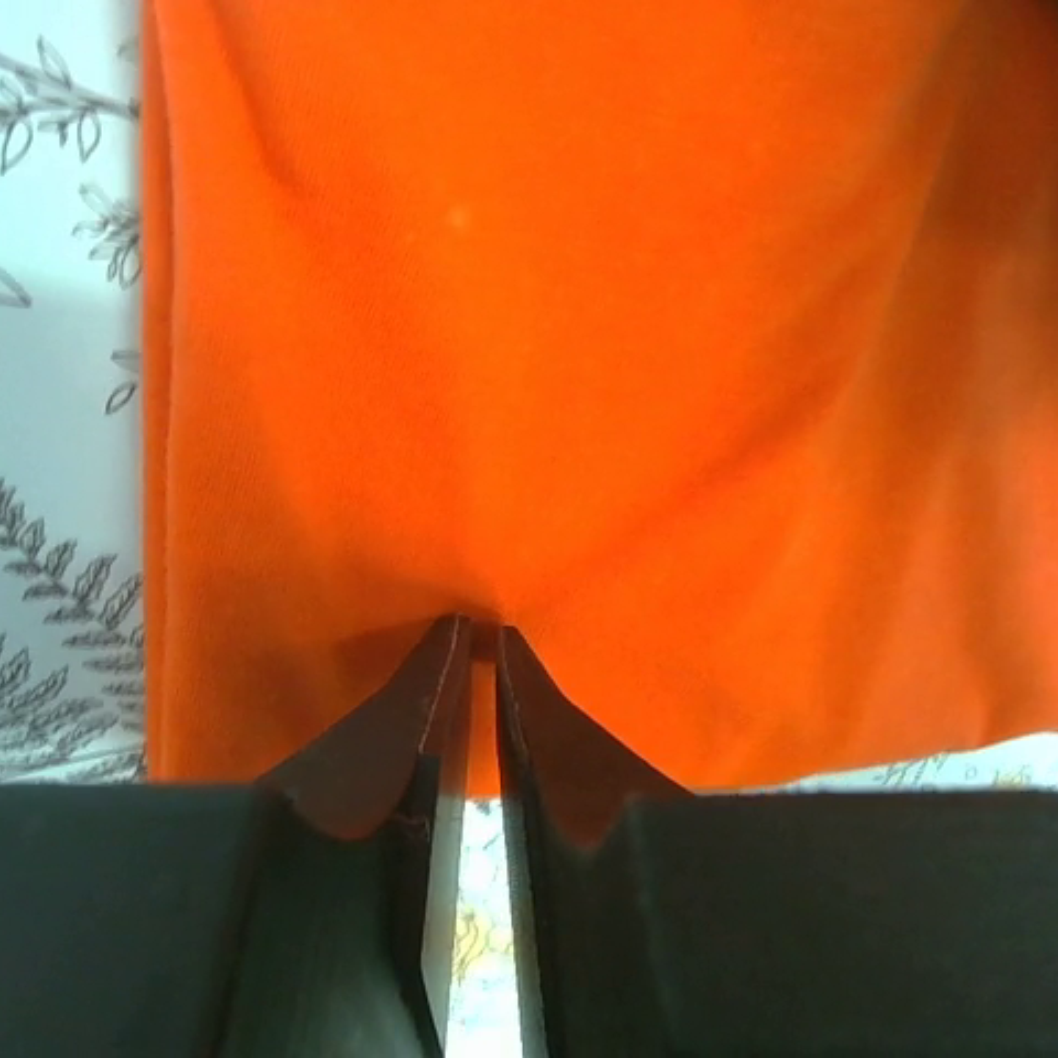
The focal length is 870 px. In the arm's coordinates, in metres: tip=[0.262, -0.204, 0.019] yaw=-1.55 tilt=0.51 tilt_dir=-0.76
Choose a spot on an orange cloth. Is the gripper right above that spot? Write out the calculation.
Orange cloth: pixel (737, 347)
Spot straight below the gripper: (473, 638)
Offset right in the image ≈ 0.046 m
Offset up in the image ≈ 0.047 m
Image right, in the arm's axes = (cos(yaw), sin(yaw)) = (cos(-1.55), sin(-1.55)) = (0.021, -1.000)
Image up, in the arm's axes = (-sin(yaw), cos(yaw)) = (1.000, 0.021)
Move = offset right * image right + offset up * image up = 0.046 * (0.021, -1.000) + 0.047 * (1.000, 0.021) = (0.048, -0.045) m
Goal = tip + move = (0.262, -0.204) + (0.048, -0.045) = (0.310, -0.249) m
Distance to move = sqrt(0.048^2 + (-0.045)^2) = 0.066 m
Lined up (within 0.02 m)? 0.066 >= 0.02, so no
